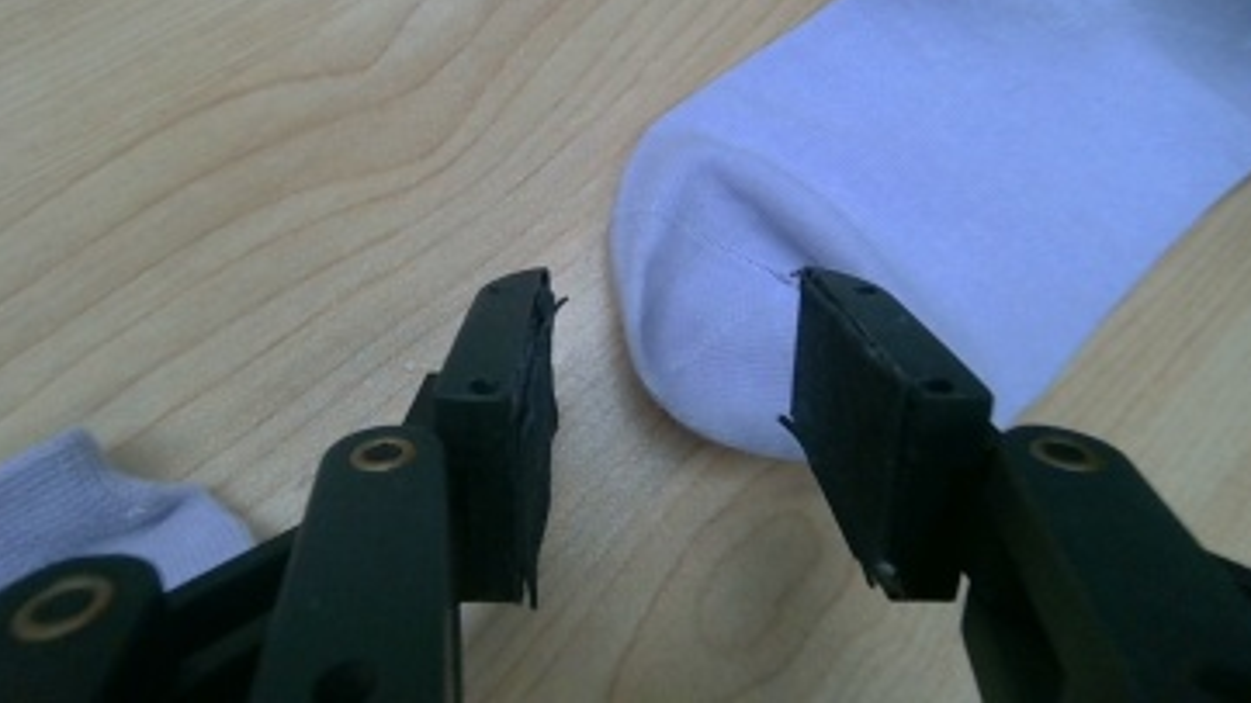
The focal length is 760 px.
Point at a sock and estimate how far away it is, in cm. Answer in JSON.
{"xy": [975, 140], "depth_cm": 15.0}
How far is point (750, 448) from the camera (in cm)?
12.1
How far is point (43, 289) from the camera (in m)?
0.128
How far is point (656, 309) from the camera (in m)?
0.126
